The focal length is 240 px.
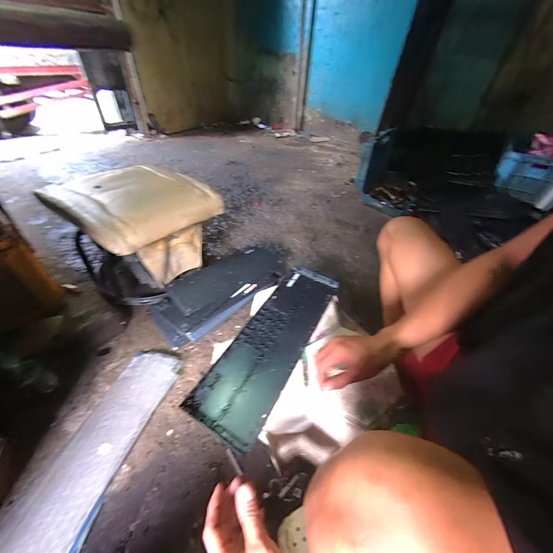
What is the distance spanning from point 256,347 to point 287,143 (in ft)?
8.237

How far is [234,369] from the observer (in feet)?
1.569

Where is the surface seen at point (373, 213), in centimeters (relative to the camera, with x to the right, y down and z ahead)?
(60.9, -39.4, 147.9)

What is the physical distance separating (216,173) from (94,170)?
40.09 inches

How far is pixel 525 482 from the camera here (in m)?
0.190

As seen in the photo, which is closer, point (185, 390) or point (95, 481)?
point (95, 481)

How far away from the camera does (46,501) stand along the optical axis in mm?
488

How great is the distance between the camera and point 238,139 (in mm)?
2517

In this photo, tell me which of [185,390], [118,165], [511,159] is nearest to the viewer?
[185,390]

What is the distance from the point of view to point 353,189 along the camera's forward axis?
169.2cm

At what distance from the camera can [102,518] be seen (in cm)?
48.6

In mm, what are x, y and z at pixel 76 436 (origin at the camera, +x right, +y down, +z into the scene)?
(-487, 389, 576)

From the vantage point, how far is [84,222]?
67.0cm

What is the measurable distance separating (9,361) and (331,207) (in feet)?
5.157

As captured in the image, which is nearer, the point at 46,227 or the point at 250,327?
the point at 250,327

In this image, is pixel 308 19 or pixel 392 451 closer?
pixel 392 451

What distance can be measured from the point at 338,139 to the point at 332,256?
1.832 meters

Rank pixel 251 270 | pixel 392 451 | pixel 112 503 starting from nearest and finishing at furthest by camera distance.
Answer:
pixel 392 451
pixel 112 503
pixel 251 270

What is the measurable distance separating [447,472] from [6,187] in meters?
2.418

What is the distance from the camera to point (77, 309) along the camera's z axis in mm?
885

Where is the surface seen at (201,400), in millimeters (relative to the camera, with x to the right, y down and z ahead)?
(-137, 228, 435)

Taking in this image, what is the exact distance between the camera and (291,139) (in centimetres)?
254.7

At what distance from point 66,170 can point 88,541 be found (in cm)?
230.1
